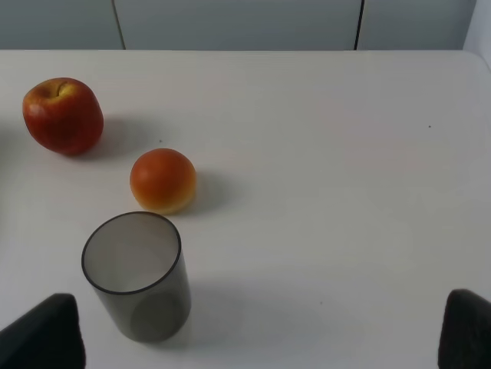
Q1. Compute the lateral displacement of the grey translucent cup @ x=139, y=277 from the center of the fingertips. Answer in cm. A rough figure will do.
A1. left 9 cm

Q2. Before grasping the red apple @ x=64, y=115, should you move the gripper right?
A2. no

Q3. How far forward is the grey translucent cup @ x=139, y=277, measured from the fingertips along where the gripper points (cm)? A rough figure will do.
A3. 24 cm

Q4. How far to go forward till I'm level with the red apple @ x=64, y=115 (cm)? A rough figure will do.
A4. 37 cm

